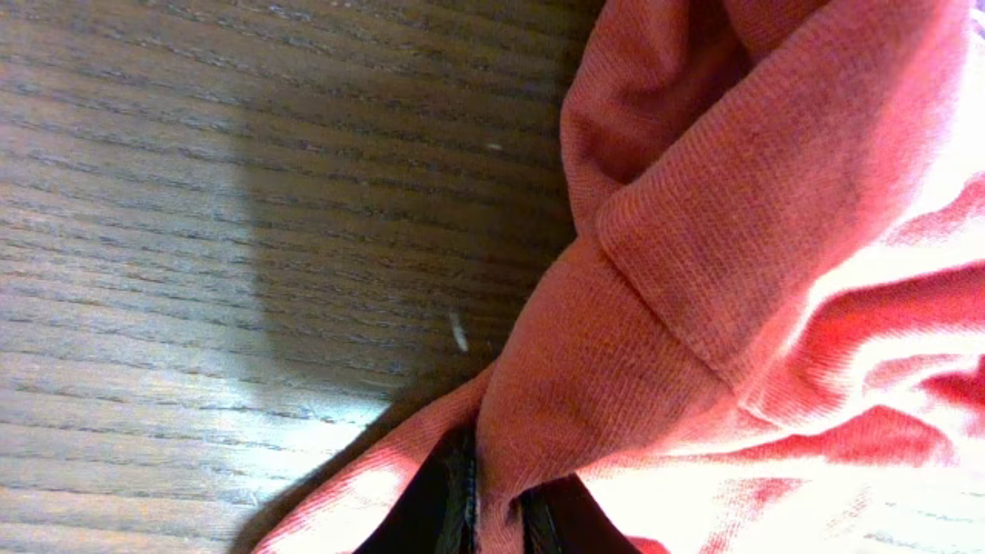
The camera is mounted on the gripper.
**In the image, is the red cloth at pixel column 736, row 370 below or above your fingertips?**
Above.

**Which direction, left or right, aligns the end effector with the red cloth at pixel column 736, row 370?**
Right.

